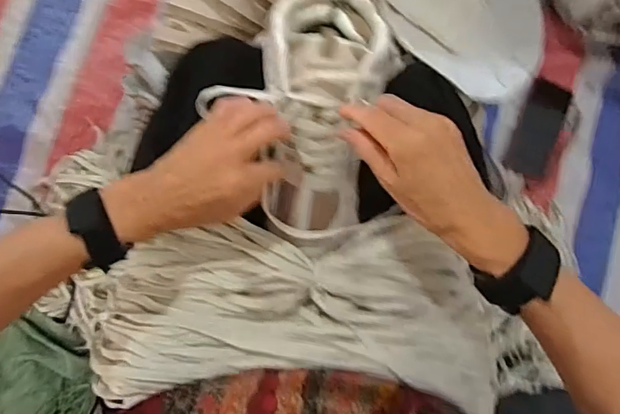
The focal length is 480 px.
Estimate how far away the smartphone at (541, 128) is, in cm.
81.8
